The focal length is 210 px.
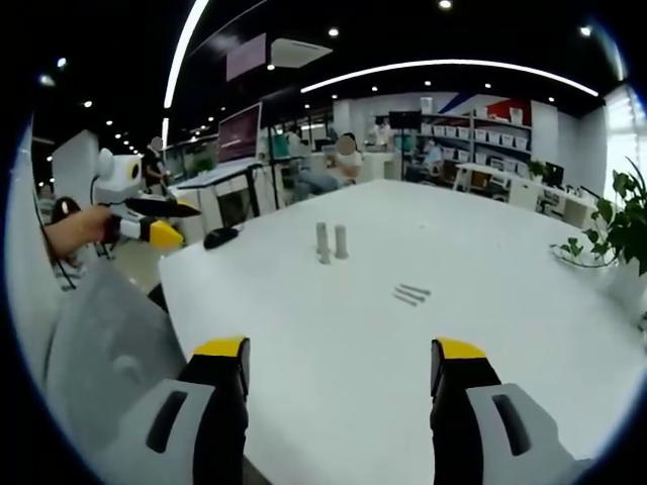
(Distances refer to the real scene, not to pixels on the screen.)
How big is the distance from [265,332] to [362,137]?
6.271m

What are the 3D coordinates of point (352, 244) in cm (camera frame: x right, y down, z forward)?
(4.2, -0.7, 48.3)

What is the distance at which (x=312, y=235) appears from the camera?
0.535m

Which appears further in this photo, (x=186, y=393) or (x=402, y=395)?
(x=402, y=395)

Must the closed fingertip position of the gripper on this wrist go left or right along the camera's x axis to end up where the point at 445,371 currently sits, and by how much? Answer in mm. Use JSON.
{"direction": "right", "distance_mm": 43}

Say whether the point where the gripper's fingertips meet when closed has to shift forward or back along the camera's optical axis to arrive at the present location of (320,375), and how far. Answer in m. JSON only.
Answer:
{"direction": "forward", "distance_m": 0.079}

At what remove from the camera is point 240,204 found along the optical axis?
2324 mm

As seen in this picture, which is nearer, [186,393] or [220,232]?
[186,393]

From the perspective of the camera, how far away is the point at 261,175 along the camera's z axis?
80.75 inches

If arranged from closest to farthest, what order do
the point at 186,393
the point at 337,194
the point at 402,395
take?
the point at 186,393 < the point at 402,395 < the point at 337,194

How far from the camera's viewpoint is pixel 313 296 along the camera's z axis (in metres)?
0.329

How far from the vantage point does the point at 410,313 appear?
27.9 cm

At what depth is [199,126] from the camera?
401.8 cm

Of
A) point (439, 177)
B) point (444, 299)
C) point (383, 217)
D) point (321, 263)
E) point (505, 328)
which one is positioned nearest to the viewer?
point (505, 328)

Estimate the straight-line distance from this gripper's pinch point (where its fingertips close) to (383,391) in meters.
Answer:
0.114

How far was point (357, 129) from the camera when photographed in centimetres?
555.1

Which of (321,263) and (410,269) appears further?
(321,263)

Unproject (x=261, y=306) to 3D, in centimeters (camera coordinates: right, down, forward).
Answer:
(-11.2, 9.2, 30.9)

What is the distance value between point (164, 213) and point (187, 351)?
22.2 centimetres

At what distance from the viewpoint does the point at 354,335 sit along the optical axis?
254 mm

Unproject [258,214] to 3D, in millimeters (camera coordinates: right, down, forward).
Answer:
(-376, -161, 1016)

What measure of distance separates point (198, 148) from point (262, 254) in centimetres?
546.2

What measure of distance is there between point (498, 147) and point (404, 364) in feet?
17.427

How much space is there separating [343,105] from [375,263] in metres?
6.629

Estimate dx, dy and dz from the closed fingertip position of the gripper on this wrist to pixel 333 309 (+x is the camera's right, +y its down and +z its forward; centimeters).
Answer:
(-0.5, 2.9, 17.5)

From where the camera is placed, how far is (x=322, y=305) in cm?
31.0

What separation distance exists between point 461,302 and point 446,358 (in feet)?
0.837
